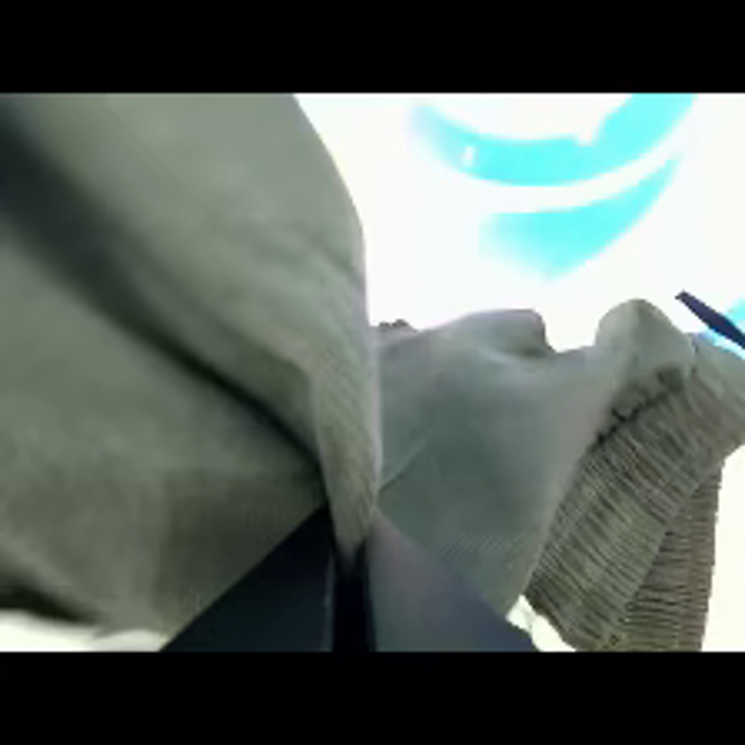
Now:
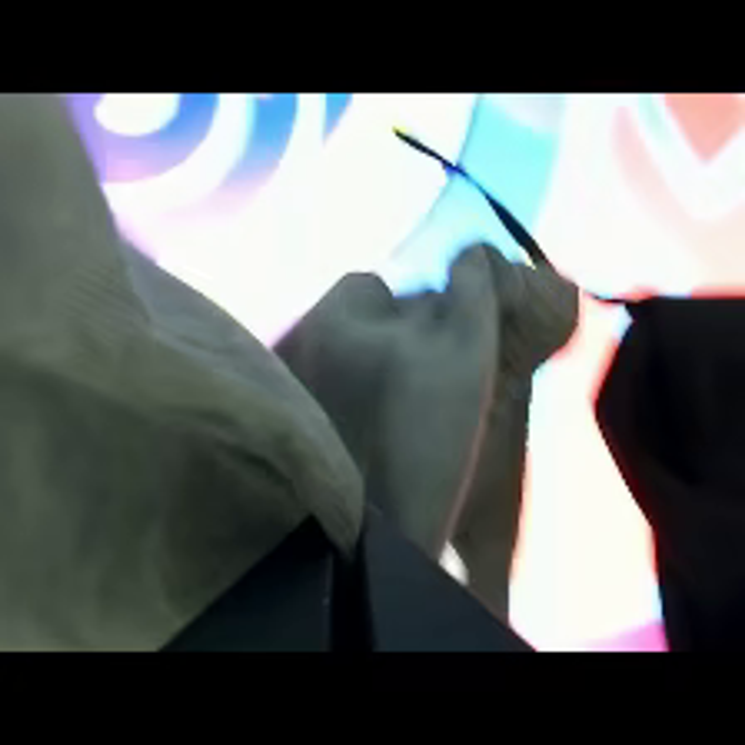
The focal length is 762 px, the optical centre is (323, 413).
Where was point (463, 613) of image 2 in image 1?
on the gripper
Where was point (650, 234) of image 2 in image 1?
out of view
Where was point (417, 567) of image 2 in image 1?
on the gripper
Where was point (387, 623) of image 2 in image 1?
on the gripper
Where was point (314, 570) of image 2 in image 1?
on the gripper
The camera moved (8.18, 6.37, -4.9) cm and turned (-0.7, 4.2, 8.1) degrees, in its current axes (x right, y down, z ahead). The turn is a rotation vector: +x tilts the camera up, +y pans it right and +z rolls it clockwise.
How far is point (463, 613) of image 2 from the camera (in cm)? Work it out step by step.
Same point in image 1: it moves with the camera, so can't triangulate
Estimated depth ≈ 11.3 cm
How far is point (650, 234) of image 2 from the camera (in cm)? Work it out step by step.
Same point in image 1: out of view, so can't triangulate
Estimated depth ≈ 40.7 cm
